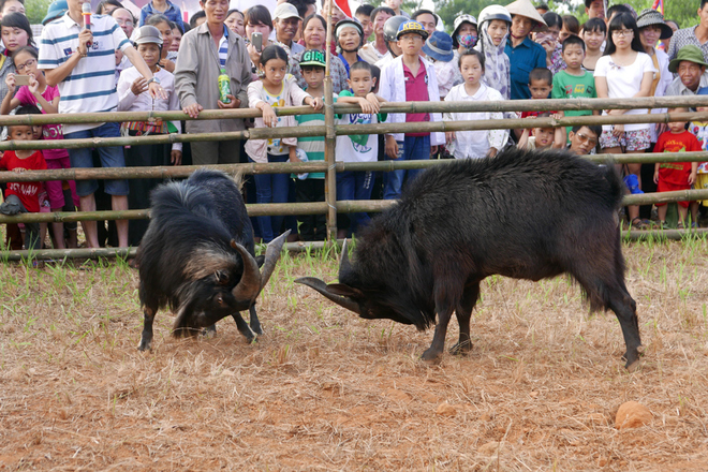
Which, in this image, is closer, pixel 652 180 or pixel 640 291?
pixel 640 291

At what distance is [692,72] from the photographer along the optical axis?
47.9 ft

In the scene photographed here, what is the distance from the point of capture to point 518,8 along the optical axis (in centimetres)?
1539

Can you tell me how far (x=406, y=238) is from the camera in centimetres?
838

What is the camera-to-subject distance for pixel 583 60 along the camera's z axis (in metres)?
15.8

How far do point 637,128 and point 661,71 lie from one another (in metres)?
1.33

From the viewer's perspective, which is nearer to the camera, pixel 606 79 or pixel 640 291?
pixel 640 291

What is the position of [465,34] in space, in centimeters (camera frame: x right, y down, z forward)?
(133, -241, 1680)

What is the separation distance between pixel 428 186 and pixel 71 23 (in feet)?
17.4

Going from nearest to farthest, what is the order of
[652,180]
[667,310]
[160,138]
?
[667,310]
[160,138]
[652,180]

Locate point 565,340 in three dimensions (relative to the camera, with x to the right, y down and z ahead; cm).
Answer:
(137, 68, 907)

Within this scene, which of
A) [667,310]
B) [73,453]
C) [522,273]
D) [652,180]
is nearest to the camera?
[73,453]

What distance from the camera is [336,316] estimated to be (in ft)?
34.3

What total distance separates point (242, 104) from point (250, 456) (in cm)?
785

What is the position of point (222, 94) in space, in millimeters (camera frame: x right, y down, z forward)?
(-1229, -1320, 13109)

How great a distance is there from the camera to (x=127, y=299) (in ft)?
36.3

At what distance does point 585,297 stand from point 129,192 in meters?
6.69

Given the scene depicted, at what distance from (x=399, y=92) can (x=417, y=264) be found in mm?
5840

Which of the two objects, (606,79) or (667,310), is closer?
(667,310)

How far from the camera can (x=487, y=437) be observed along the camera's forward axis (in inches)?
251

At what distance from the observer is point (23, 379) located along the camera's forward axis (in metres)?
7.87

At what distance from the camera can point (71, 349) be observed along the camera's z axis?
9031mm

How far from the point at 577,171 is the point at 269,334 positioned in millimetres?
2777
